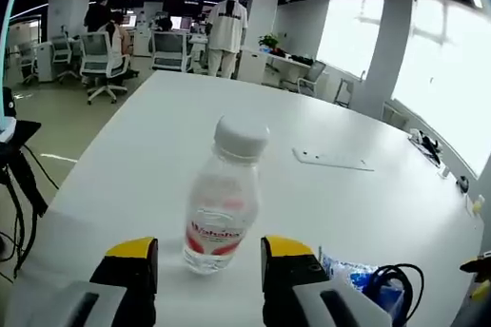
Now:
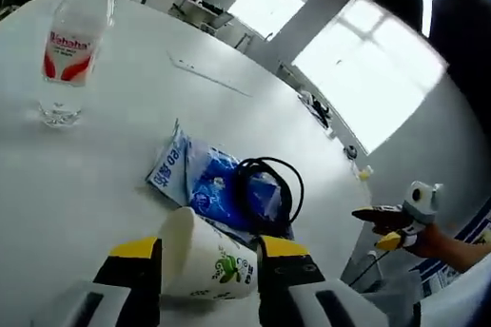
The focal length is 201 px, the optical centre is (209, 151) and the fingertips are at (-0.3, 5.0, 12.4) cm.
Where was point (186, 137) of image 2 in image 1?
[325, 261]
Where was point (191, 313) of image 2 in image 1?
out of view
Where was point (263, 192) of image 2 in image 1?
[389, 300]
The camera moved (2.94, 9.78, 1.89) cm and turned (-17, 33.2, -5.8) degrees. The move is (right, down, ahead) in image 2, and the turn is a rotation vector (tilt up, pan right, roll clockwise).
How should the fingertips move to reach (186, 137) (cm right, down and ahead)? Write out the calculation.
Same point in image 1: (325, 261)
Lens distortion: too large to triangulate
Estimated depth ≈ 26.1 cm
Right of the camera = (x - centre x) * depth / focal length = (186 - 209) * 26.1 / 201 = -3.0 cm
Down from the camera = (y - centre y) * depth / focal length = (137 - 151) * 26.1 / 201 = -1.8 cm
Offset = (right, down, depth) - fingertips = (-3.0, -1.8, 26.1) - (-0.3, 5.0, 12.4) = (-2.7, -6.8, 13.7) cm
Between the fingers? no
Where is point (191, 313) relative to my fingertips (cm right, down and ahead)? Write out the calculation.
Same point in image 1: out of view, so can't triangulate
Estimated depth ≈ 13.8 cm
Right of the camera ≈ -1.6 cm
Down from the camera ≈ 14.7 cm
Offset = (right, down, depth) - fingertips = (-1.6, 14.7, 13.8) - (-0.3, 5.0, 12.4) = (-1.3, 9.7, 1.4) cm
Between the fingers? no
